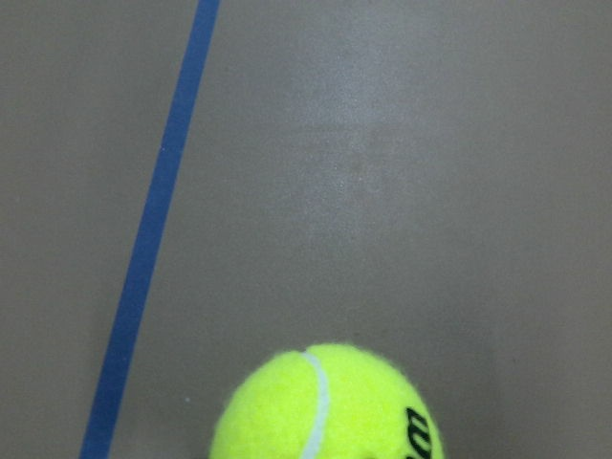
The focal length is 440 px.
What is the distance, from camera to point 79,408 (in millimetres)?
165

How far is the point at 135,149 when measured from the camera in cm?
19.4

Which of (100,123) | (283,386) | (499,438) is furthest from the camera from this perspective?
(100,123)

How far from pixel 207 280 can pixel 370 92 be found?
116mm

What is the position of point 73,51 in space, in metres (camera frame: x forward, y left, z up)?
(0.205, 0.108, 0.082)

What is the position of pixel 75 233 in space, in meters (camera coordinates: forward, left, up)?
(0.182, 0.095, -0.002)

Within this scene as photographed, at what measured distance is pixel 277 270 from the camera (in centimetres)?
18.5

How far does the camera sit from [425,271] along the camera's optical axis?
0.622ft

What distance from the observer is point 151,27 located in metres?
0.211

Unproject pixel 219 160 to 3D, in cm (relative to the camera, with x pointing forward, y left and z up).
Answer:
(19.6, 3.8, 3.0)

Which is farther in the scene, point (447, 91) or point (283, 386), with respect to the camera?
point (447, 91)

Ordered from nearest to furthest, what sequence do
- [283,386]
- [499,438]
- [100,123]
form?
[283,386] → [499,438] → [100,123]

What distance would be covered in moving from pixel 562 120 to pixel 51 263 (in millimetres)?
241

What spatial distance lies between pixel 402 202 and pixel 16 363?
16.8 cm

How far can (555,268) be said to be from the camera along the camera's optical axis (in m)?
0.195

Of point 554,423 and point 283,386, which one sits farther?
point 554,423

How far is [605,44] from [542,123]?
6.5cm

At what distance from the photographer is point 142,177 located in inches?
7.52

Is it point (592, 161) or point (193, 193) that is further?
point (592, 161)

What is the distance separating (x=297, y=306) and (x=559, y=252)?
12.0 centimetres

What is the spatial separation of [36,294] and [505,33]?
0.250m

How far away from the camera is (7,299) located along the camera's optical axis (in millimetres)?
173

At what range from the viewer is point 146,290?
17.8 centimetres
